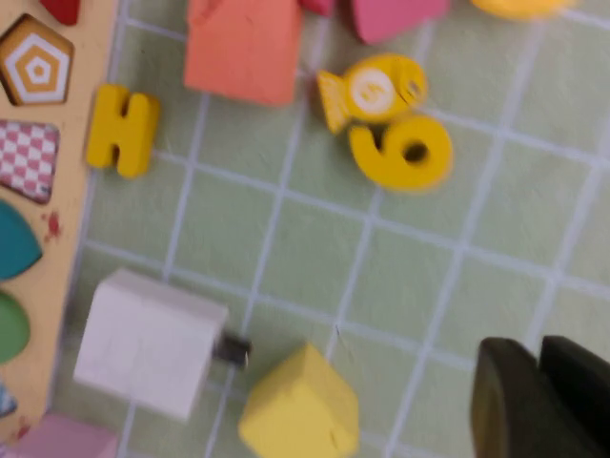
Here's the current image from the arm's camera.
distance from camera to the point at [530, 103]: 22 cm
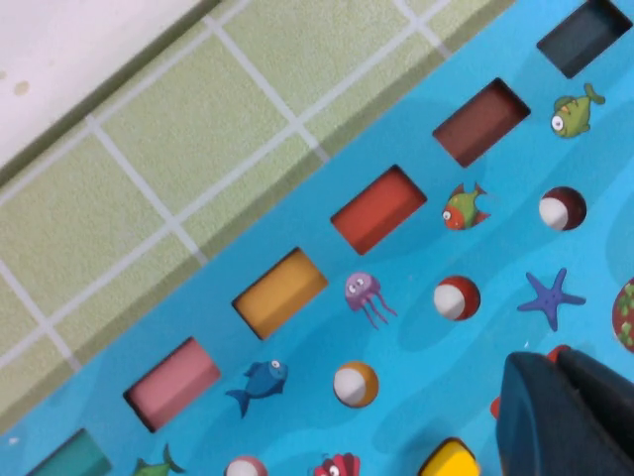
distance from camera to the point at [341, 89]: 18 cm
